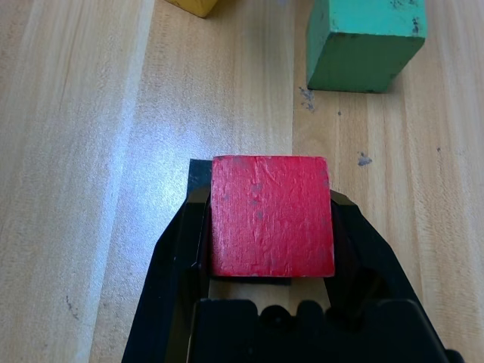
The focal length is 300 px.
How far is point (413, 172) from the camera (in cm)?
14.6
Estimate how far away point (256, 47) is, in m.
0.167
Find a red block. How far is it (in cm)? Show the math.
Position in the image: (271, 215)
Opposite edges: (272, 156), (272, 277)
Span in pixels = 277 - 156 = 121 px
Actual span ≈ 4.1 cm
Distance = focal length × actual span / span in pixels = 300 × 4.1 / 121 = 10.2 cm
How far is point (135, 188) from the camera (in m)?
0.144
